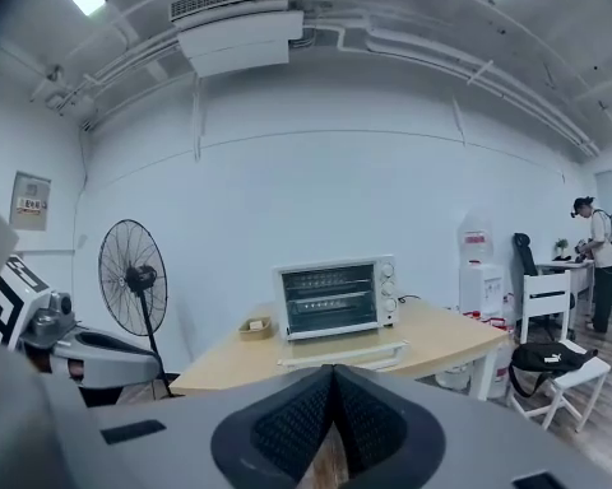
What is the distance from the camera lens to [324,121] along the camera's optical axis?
163.1 centimetres

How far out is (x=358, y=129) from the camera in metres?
1.62

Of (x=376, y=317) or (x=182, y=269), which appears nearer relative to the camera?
(x=376, y=317)

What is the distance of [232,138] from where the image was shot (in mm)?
1652

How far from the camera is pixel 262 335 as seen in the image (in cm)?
68.1

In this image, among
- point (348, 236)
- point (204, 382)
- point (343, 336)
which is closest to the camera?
point (204, 382)

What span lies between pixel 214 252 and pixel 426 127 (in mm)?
2315

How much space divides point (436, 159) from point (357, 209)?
990mm

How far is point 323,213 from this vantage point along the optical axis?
155.4 cm

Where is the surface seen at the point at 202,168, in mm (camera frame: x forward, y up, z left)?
(1640, 691, 937)

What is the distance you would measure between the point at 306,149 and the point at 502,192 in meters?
2.17

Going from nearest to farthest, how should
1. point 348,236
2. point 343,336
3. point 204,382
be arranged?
point 204,382 → point 343,336 → point 348,236

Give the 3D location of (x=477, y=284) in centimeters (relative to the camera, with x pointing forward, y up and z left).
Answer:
(124.9, -30.8, -146.8)

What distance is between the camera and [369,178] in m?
1.57

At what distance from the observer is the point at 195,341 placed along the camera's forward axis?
5.043 feet

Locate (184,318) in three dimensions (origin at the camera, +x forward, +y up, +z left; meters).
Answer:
(1.552, -0.639, 1.125)

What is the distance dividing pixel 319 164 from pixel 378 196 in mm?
561

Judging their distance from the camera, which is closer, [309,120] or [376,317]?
[376,317]

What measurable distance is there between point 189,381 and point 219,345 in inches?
9.46

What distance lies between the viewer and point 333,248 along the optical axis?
1528mm

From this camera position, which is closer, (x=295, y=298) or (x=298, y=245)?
(x=295, y=298)

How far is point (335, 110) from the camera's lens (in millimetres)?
1640

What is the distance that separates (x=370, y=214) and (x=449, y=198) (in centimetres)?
83.9
